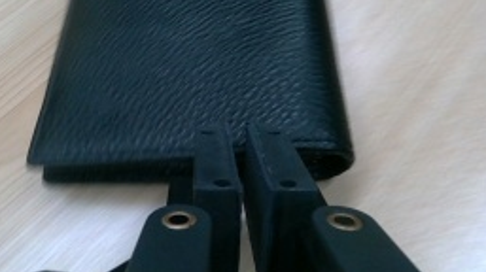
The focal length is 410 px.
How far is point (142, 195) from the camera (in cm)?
12.6
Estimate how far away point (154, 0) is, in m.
0.15
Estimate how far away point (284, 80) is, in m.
0.11
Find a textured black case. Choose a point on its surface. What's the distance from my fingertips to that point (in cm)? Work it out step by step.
Where the fingertips would meet: pixel (232, 159), depth ≈ 11.4 cm
Textured black case: pixel (195, 50), depth ≈ 13.1 cm
Forward = object depth − fingertip depth = 13.1 − 11.4 = 1.7 cm
Right of the fingertips ≈ -1.0 cm
Down from the fingertips ≈ -3.4 cm
Distance = √(forward² + right² + down²) = √(1.7² + (-1.0)² + (-3.4)²) = 3.9 cm
